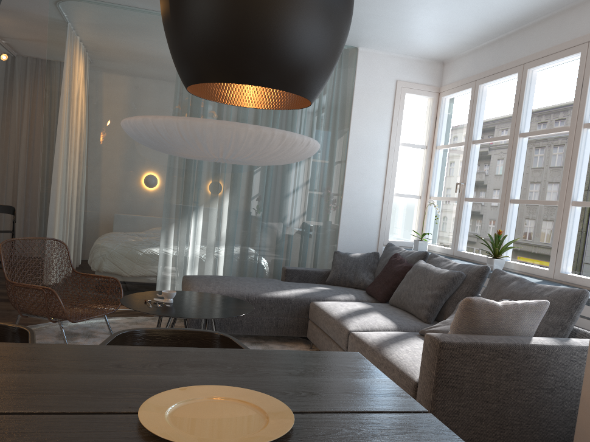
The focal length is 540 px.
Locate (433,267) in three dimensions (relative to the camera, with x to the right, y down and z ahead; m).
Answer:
(1.06, 0.36, 4.08)

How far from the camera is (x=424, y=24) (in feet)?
15.4

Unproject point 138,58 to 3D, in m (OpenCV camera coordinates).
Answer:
(-1.43, -1.48, 5.04)

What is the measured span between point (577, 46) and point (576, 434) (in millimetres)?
2784

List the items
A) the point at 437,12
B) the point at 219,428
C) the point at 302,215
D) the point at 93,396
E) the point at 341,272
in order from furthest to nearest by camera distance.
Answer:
the point at 302,215, the point at 341,272, the point at 437,12, the point at 93,396, the point at 219,428

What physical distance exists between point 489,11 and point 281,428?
4012 mm

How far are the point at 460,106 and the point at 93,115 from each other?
28.0m

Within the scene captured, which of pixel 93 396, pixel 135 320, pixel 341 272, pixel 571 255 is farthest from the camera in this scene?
pixel 571 255

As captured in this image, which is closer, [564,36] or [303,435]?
[303,435]

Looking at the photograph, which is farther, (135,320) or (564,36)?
(135,320)

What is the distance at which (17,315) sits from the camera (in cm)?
456

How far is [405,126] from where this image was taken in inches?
1293

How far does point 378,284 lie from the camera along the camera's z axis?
4.60 metres

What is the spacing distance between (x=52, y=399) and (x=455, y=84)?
5052 millimetres

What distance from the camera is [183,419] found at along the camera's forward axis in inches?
47.1

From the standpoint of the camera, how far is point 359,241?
5658mm

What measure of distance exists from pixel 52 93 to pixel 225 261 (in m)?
2.17

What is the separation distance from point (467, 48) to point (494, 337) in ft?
11.6

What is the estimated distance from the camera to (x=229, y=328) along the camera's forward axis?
4.22m

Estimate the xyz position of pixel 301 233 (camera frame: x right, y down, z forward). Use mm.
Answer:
(72, 133, 5506)

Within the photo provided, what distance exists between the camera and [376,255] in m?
5.15

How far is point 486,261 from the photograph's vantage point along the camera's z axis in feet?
14.0

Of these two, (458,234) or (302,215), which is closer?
(458,234)
